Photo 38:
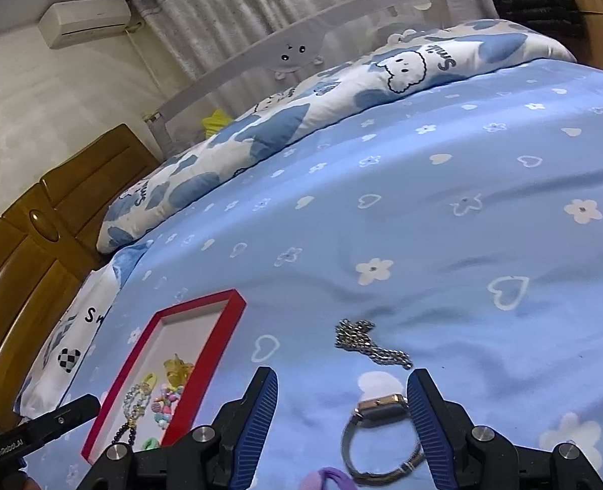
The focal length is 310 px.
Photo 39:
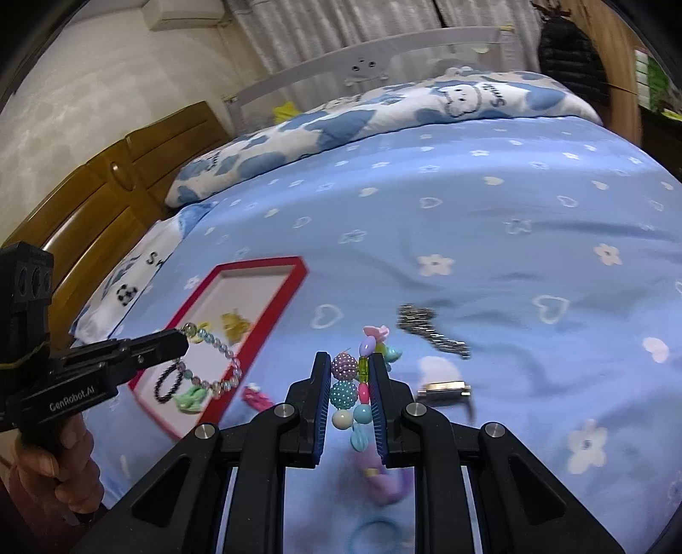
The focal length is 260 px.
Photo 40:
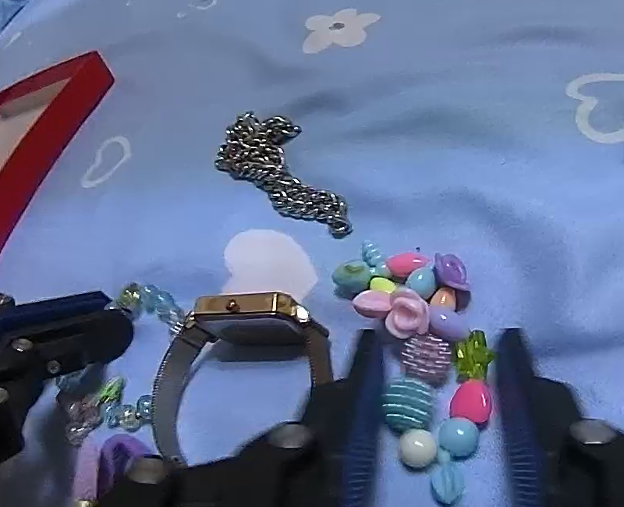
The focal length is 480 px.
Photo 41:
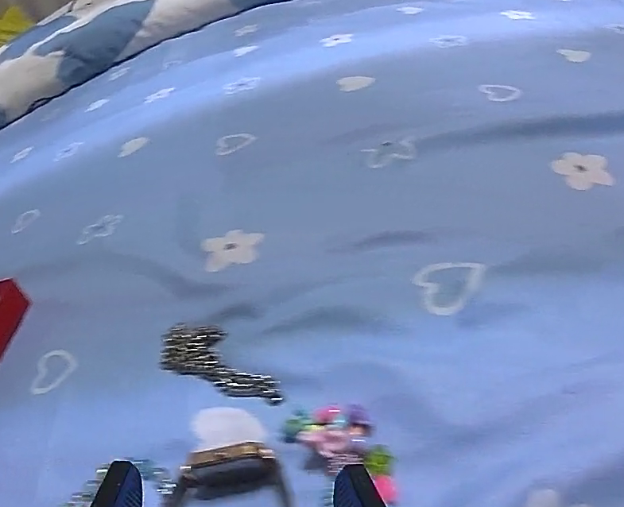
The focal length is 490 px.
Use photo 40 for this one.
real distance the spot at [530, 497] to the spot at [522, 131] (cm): 12.0
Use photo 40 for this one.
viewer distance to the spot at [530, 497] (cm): 7.1
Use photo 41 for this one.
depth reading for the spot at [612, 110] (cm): 34.4
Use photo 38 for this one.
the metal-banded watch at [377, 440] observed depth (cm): 17.7
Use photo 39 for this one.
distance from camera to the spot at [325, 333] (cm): 28.4
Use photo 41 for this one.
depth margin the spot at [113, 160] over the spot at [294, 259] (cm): 20.7
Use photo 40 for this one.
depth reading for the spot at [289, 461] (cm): 7.7
